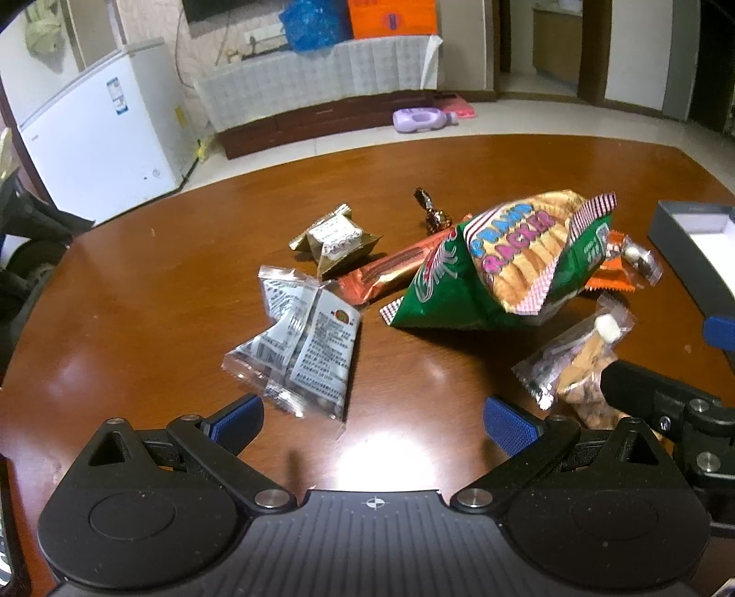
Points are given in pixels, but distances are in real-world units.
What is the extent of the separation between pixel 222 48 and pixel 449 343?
2.40 m

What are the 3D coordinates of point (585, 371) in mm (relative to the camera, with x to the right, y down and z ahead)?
(131, 37, 180)

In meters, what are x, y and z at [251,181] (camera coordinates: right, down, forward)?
(-0.170, -0.183, 0.435)

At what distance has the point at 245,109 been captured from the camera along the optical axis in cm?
156.4

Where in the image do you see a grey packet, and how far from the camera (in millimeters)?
(306, 340), 197 millimeters

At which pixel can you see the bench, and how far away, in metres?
[138,285], 0.321 metres

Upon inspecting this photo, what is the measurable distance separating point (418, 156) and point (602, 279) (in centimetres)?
29.2

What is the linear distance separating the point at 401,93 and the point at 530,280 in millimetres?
1916

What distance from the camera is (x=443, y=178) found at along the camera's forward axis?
1.239 ft

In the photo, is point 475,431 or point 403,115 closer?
point 475,431

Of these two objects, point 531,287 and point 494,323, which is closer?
point 531,287

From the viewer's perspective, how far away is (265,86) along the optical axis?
148.7cm

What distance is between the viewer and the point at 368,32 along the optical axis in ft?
4.44

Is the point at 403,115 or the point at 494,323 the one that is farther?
the point at 403,115

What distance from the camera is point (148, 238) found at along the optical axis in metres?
0.39

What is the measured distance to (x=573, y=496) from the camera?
57mm

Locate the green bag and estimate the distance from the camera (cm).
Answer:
[496, 271], 13.8 cm

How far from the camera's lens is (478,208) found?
1.091ft

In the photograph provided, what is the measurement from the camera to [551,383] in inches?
7.61

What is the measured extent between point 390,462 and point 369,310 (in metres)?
0.11
